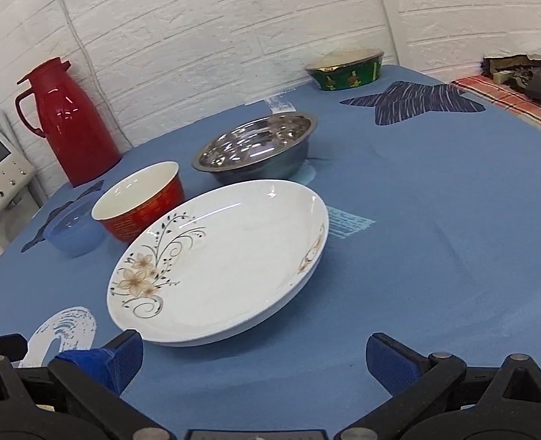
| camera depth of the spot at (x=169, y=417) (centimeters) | 18 |
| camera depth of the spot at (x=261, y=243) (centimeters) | 28 |
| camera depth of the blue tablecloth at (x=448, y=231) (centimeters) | 23 |
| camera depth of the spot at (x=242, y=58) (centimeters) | 72 |
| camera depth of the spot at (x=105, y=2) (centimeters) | 61 |
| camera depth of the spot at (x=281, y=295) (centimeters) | 19 |
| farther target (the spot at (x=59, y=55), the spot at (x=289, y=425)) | spot at (x=59, y=55) |
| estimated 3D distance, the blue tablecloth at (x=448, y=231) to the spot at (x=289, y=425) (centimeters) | 17 |
